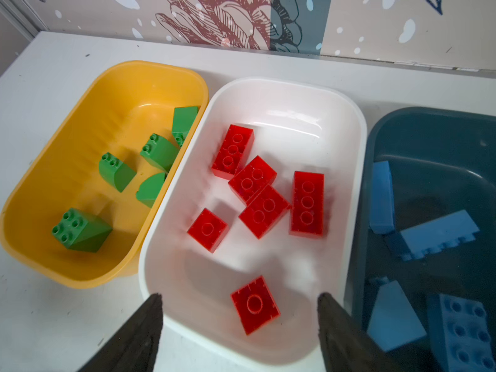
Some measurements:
To end up at the yellow plastic tub @ x=124, y=109, should the dark teal plastic tub @ x=464, y=160 be nudged left or right? -> left
Which vertical direction in the image is the small green studded brick @ x=82, y=231 from the yellow plastic tub @ x=124, y=109? Answer up or down. -> down
Which direction, right or left, gets the white rounded plastic tub @ x=306, y=122 over to the small green studded brick @ x=82, y=231? -> left
Is the curved green lego @ x=146, y=195 to the left or right of the white rounded plastic tub @ x=306, y=122 in the image? -> left
Which vertical direction in the frame gets the small green studded brick @ x=82, y=231 over to the white rounded plastic tub @ x=306, y=122? -> up
Assuming the yellow plastic tub @ x=124, y=109 stays put, should the curved green lego @ x=146, y=195 be carried down or up in the picture to reach it? -> up
Is the white rounded plastic tub @ x=306, y=122 too wide for a parallel gripper with a 34 cm stroke? -> No
